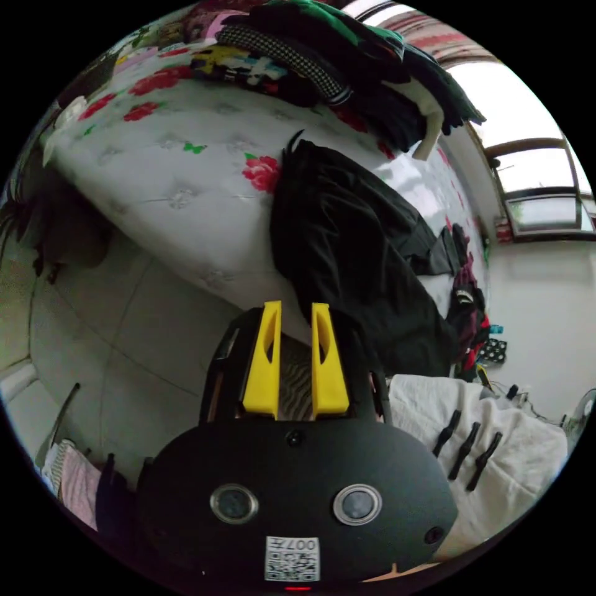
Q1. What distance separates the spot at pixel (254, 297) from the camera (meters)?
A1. About 0.280 m

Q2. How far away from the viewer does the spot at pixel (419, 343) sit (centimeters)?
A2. About 47.7 cm

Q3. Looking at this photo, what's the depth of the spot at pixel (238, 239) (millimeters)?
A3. About 256 mm

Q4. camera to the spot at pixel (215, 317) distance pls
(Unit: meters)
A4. About 1.131 m

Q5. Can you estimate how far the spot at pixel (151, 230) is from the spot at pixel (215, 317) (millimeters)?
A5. About 1014 mm

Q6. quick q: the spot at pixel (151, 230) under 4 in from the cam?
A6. No

